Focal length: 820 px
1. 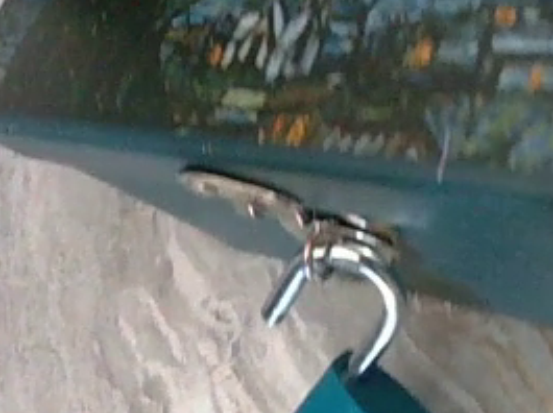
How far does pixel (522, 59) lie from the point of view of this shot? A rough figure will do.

3 in.

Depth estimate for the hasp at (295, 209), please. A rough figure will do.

4 in.

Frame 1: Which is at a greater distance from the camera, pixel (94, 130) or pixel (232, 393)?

Pixel (232, 393).

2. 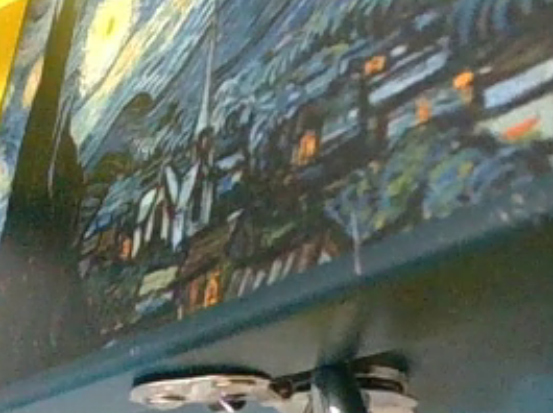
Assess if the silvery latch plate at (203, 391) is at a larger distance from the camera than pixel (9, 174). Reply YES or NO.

NO.

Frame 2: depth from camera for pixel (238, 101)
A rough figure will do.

4 in.

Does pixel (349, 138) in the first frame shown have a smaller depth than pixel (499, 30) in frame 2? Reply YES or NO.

NO.

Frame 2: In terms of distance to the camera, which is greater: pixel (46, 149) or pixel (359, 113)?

Pixel (46, 149).

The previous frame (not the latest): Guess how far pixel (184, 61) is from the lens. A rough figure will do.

5 in.

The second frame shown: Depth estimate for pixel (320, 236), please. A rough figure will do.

3 in.

